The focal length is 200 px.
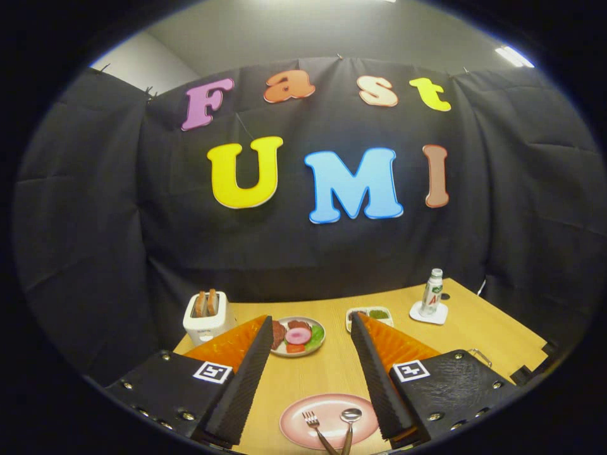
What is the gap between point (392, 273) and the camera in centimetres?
78.9

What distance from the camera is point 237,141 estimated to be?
26.91 inches

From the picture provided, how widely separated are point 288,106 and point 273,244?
2.032 ft

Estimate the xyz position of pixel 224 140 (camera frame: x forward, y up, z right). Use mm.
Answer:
(683, 386, -311)

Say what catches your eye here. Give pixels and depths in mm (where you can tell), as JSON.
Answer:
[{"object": "metal spoon", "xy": [349, 417]}, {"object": "white coaster", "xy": [429, 314], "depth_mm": 555}, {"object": "food plate", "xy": [285, 352], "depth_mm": 453}, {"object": "white toaster", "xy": [207, 316]}, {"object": "metal fork", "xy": [312, 422]}, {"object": "wooden table", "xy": [335, 366], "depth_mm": 400}]

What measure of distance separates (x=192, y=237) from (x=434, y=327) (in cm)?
99.0

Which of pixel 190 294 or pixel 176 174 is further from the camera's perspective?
pixel 190 294

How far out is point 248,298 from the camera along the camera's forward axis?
0.799 meters

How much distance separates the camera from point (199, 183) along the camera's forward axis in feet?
2.334

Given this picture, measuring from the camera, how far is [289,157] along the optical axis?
69.5 cm

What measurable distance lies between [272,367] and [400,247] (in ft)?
2.254

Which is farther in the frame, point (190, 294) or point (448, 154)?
point (190, 294)

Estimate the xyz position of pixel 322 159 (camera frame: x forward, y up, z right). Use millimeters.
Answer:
(692, 279, 66)

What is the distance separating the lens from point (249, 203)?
2.380 ft

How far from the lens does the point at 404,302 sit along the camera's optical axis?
2.322 feet

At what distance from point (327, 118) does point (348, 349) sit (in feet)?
2.940

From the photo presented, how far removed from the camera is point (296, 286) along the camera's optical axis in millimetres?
788
